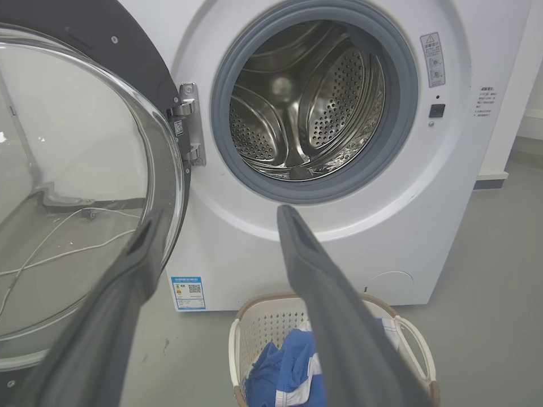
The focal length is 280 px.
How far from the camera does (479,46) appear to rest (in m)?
0.425

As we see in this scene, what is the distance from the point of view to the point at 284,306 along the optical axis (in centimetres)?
57.6

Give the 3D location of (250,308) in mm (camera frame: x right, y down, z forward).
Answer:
(-43, 204, 542)

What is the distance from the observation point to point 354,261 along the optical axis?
61.7 cm

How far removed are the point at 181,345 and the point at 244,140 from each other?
57.7cm

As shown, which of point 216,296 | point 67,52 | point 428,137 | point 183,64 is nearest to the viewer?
point 67,52

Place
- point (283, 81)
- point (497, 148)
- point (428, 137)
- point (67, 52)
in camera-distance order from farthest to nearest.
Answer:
point (497, 148) → point (283, 81) → point (428, 137) → point (67, 52)

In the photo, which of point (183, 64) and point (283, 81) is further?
point (283, 81)

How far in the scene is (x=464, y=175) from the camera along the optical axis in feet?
1.749

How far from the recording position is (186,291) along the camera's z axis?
0.631 m

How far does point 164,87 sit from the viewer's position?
359 millimetres

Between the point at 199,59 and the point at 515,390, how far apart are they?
836 millimetres

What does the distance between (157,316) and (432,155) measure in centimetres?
70.7

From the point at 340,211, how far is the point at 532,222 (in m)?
0.920

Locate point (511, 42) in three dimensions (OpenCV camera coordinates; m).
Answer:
(0.355, -0.238, 0.427)

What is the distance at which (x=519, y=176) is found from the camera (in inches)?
54.49

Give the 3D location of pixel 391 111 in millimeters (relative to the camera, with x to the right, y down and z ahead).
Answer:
(205, -160, 500)

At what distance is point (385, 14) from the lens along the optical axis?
410 millimetres

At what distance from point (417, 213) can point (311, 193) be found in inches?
8.14

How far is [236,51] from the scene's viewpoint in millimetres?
415

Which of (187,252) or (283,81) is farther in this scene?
(283,81)

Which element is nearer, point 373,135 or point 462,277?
point 373,135

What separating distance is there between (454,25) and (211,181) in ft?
1.482
